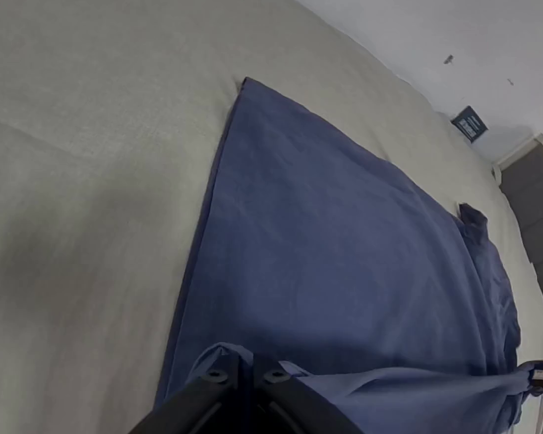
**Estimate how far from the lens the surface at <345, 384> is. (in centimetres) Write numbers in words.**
Sixteen centimetres.

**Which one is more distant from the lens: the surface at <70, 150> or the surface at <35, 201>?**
The surface at <70, 150>.

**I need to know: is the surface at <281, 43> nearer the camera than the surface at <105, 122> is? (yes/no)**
No.

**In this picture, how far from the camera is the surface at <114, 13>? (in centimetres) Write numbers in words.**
Twenty-three centimetres.

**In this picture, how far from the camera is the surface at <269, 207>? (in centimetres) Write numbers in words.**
Twenty-one centimetres.

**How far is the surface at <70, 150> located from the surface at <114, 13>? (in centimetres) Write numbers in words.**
Twenty-one centimetres.

